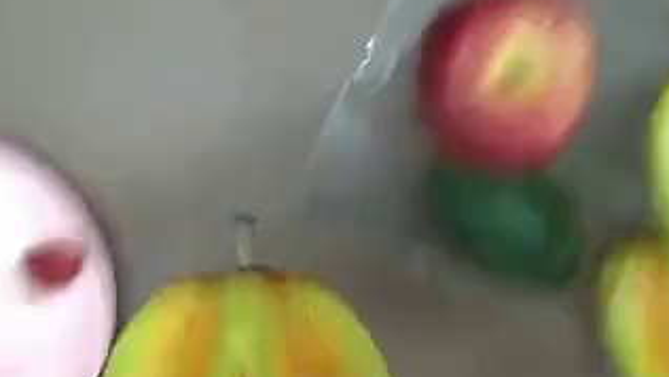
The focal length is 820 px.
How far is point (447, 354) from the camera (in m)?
0.513
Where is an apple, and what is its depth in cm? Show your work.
Position in the image: (509, 51)
Edge pixels: (420, 76), (593, 76)
Apparent size = 593 − 420 = 173 px
Physical size ≈ 6.9 cm
Distance = focal length × physical size / apparent size = 820 × 6.9 / 173 = 32.7 cm
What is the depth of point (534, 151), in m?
0.332
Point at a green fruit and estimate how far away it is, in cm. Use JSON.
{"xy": [519, 225], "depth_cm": 41.4}
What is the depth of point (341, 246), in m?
0.500
